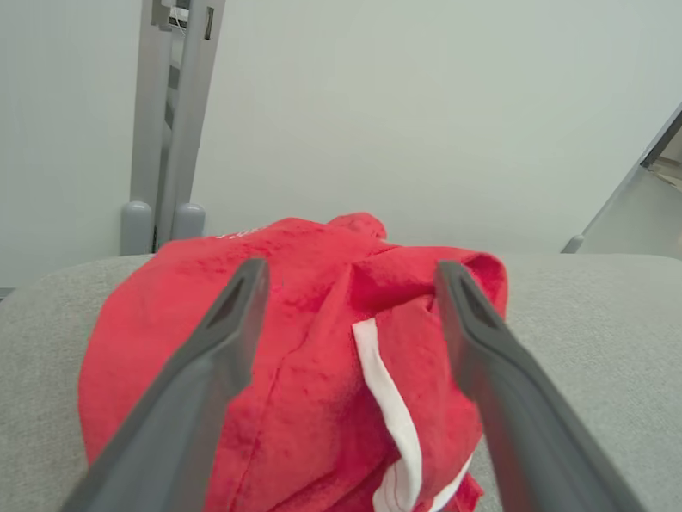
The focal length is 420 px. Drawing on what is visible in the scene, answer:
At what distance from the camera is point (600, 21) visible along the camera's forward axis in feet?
2.244

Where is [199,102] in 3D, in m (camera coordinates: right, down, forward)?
(-0.186, -0.201, 0.556)

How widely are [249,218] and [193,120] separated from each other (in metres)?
0.176

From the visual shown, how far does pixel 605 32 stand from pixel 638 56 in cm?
11.5

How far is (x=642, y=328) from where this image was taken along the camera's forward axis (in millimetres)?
504

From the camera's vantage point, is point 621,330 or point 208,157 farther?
point 208,157

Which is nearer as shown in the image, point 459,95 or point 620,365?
point 620,365

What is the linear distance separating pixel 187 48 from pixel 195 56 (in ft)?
0.041

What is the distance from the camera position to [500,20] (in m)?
0.623

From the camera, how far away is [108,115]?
0.522m

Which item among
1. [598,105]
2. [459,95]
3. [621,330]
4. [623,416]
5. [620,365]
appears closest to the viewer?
[623,416]

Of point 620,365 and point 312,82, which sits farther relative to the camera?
point 312,82

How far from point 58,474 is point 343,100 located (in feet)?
1.829

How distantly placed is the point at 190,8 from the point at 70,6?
0.408ft

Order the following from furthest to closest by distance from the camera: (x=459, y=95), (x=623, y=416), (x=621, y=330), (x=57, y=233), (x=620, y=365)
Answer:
(x=459, y=95), (x=57, y=233), (x=621, y=330), (x=620, y=365), (x=623, y=416)

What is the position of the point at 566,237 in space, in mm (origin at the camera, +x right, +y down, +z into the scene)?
(561, -45, 1050)

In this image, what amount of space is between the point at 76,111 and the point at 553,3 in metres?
0.682

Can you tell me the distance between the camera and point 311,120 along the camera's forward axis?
2.038 feet

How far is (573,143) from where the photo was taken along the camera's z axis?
84.7 centimetres

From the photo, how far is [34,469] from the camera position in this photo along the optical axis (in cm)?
19.5

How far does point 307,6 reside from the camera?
52.6 cm

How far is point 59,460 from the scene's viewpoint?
0.202 meters

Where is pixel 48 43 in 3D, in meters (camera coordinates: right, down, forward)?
(-0.321, -0.234, 0.455)
